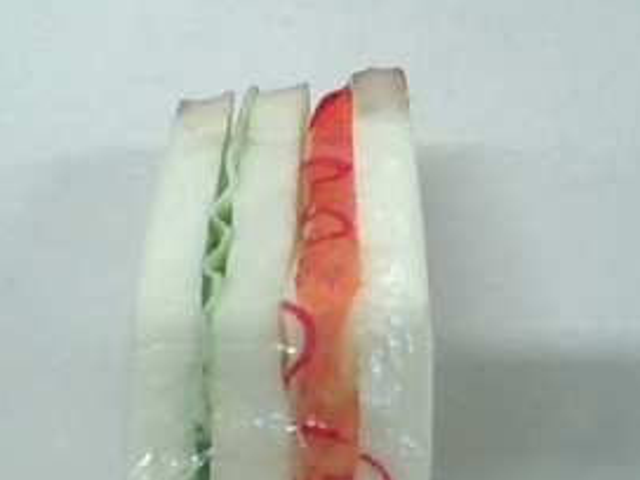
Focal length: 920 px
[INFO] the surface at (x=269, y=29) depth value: 24.0 centimeters.
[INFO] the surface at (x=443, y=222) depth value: 24.0 centimeters.
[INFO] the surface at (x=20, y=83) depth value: 24.2 centimeters.
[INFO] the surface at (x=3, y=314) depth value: 24.5 centimeters.
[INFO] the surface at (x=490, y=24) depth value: 23.8 centimeters.
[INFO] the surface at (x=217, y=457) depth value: 12.7 centimeters.
